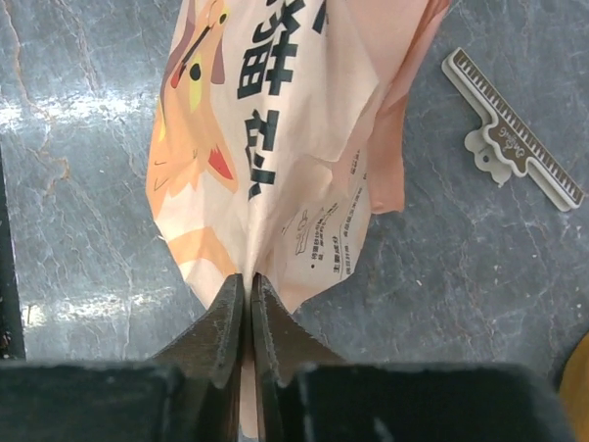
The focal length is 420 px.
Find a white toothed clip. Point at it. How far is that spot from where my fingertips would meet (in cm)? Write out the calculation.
Where the fingertips would meet: at (246, 286), depth ≈ 14.9 cm
White toothed clip: at (515, 147), depth ≈ 29.8 cm
Ahead = object depth − fingertip depth = 29.8 − 14.9 = 14.9 cm
Right of the fingertips ≈ 18.9 cm
Down from the fingertips ≈ -8.1 cm
Total distance = √(ahead² + right² + down²) = √(14.9² + 18.9² + (-8.1)²) = 25.4 cm
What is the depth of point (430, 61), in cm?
30.5
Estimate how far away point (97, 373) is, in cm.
3.4
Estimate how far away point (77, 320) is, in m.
0.283
